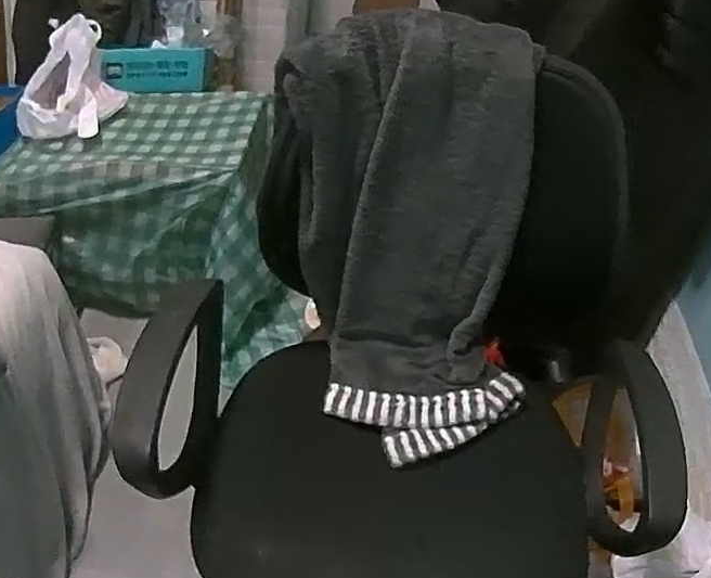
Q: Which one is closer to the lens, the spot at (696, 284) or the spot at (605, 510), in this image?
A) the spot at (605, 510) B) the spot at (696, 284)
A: A
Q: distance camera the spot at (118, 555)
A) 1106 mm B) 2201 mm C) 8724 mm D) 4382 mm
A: A
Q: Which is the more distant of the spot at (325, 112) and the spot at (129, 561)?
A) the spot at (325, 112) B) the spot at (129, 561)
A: B
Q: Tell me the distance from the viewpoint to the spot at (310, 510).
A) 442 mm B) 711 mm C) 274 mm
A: B
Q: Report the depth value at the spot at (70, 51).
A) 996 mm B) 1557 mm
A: B
